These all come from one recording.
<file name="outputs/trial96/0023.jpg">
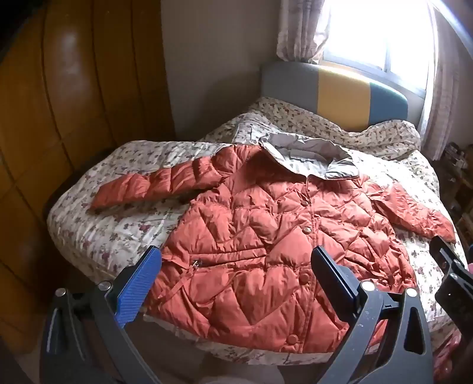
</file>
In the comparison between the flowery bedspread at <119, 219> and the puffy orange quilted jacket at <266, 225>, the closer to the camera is the puffy orange quilted jacket.
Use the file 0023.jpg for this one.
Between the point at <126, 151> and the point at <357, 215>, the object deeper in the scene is the point at <126, 151>.
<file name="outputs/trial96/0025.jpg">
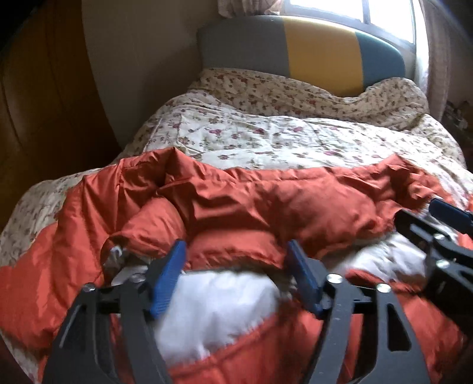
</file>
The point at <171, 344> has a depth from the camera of 2.9 in.
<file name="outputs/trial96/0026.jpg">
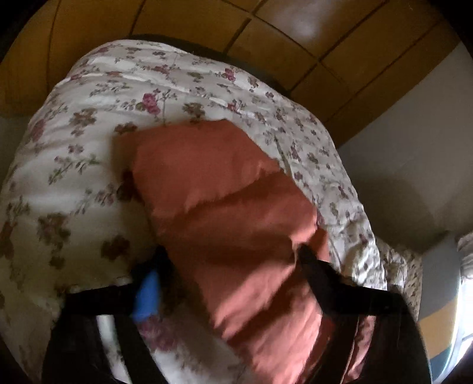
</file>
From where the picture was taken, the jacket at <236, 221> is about 4.4 in away.
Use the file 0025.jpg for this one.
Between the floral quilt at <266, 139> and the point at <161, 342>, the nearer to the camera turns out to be the point at <161, 342>.
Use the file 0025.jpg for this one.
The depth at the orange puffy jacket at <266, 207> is 5.2 in.
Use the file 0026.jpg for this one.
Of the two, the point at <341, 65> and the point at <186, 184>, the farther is the point at <341, 65>.
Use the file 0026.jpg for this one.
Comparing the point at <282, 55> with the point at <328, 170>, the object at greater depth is the point at <282, 55>.
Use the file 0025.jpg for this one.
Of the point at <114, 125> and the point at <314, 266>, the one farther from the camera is the point at <114, 125>.
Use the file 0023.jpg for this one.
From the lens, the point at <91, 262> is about 12.7 in away.
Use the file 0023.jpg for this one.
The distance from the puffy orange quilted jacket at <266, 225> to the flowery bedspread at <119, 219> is 15.0 in.
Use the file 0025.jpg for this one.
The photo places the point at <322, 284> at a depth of 2.8 in.
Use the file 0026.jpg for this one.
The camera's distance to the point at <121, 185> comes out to 4.3 in.
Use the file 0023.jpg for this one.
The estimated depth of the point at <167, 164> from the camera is 23.2 in.
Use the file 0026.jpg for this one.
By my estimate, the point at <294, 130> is 12.7 in from the camera.
